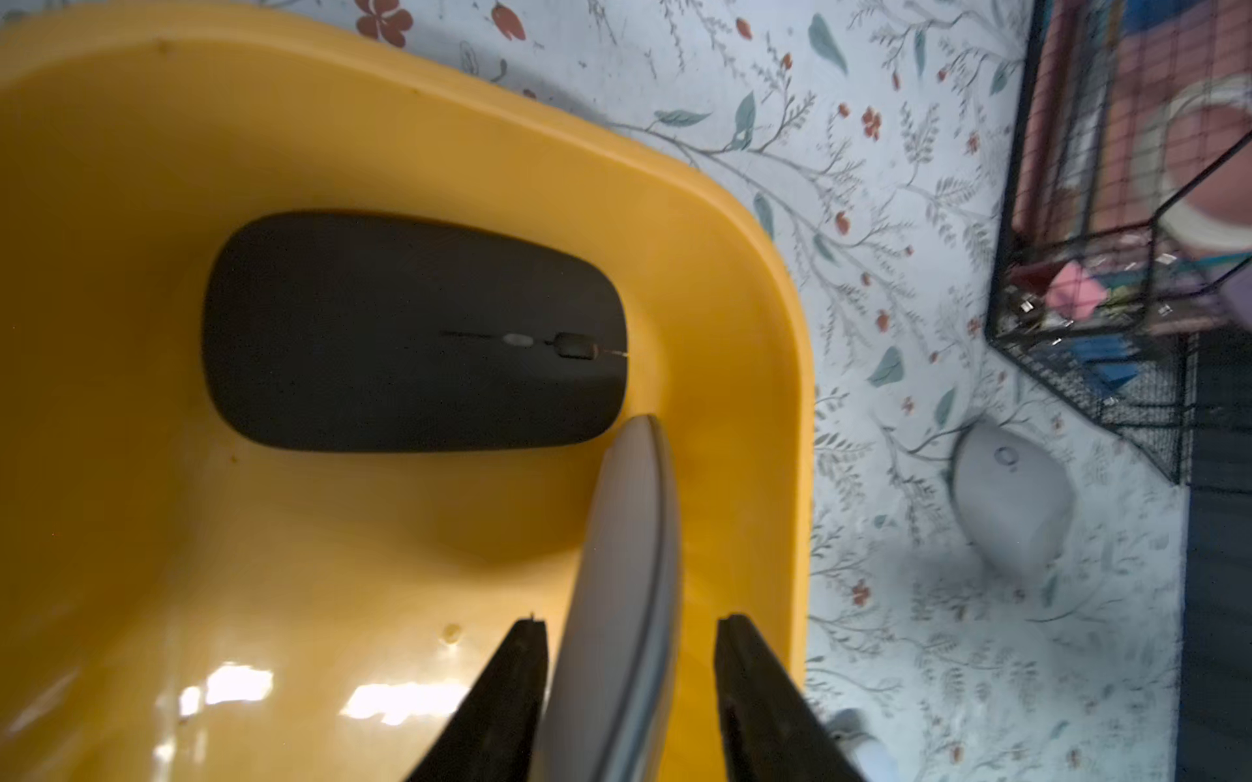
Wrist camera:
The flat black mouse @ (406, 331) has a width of 2.2 inches.
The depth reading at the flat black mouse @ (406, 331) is 4.3 inches.
